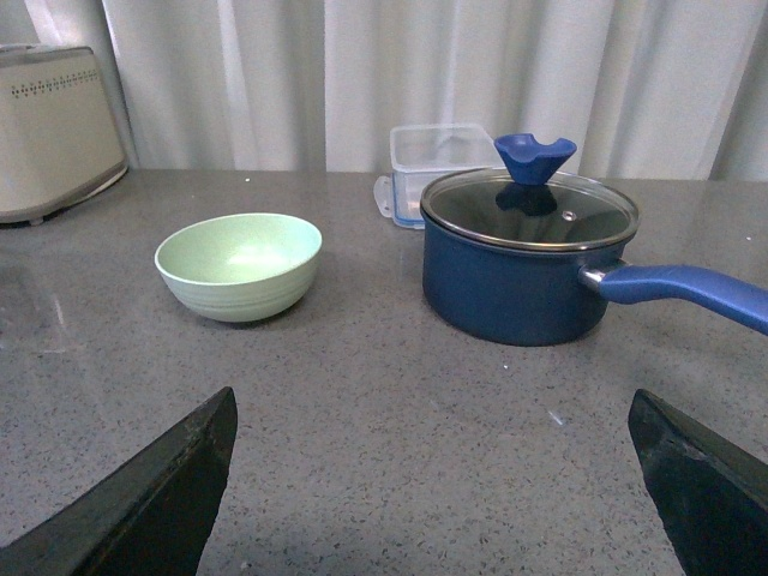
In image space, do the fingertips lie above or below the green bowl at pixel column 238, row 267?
Below

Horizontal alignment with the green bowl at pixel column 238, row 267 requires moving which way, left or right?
Left

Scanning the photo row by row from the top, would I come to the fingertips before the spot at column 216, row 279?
No

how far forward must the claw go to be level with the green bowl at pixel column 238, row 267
32.2 centimetres

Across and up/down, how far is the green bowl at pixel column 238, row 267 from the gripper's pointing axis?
Left by 14.5 centimetres, down by 13.2 centimetres

